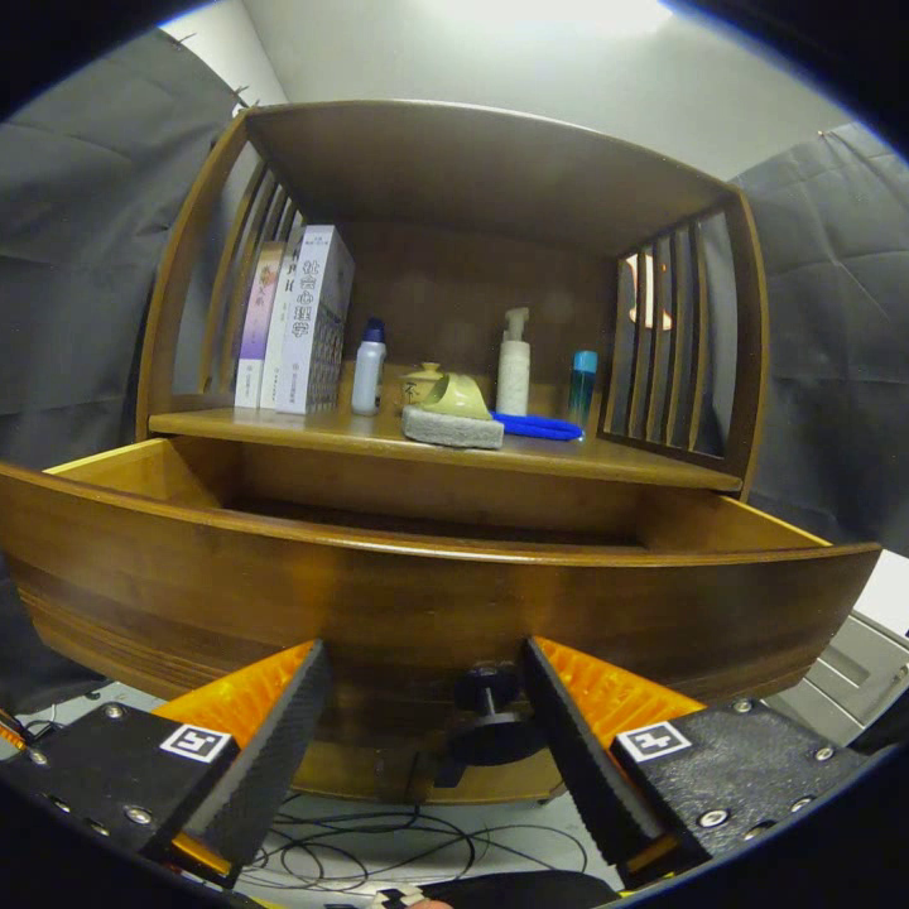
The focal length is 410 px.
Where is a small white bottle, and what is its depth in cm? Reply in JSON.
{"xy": [371, 351], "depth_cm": 49.1}
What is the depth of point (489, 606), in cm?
14.2
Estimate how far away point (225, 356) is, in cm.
40.9
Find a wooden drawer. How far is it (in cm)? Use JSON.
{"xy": [203, 551], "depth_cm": 13.8}
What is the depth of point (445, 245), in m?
0.578
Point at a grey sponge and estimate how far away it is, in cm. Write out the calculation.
Location: (450, 431)
Endpoints: (402, 421), (502, 438)
Size in pixels = √((502 − 402)² + (438 − 421)²) = 101 px
Real size ≈ 7.7 cm
Depth = focal length × real size / size in pixels = 410 × 7.7 / 101 = 31.3 cm
